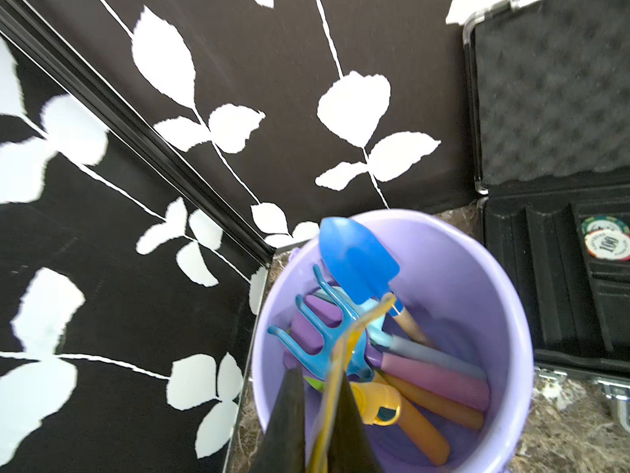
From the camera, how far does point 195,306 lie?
446 mm

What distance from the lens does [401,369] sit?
0.264 m

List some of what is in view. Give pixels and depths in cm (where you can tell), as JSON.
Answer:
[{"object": "purple scoop", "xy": [326, 308], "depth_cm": 28.2}, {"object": "thin yellow strip", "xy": [352, 331]}]

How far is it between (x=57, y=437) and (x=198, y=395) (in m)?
0.169

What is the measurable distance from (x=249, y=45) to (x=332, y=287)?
285 millimetres

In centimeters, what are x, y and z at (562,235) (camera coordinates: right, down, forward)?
(29.9, -0.1, 31.9)

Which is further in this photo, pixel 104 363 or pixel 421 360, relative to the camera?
pixel 104 363

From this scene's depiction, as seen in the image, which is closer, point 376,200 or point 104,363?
point 104,363

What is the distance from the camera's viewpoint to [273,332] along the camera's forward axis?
253 millimetres

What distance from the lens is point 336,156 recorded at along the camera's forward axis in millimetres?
419

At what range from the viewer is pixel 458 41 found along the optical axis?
29.2 centimetres

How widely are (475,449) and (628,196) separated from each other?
34.3cm

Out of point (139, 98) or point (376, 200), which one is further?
point (376, 200)

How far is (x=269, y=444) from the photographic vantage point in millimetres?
63

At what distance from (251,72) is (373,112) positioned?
169 mm

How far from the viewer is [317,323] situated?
0.881 ft

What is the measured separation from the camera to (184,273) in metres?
0.442

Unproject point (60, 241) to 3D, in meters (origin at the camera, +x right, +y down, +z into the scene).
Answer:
(-0.296, 0.005, 0.308)
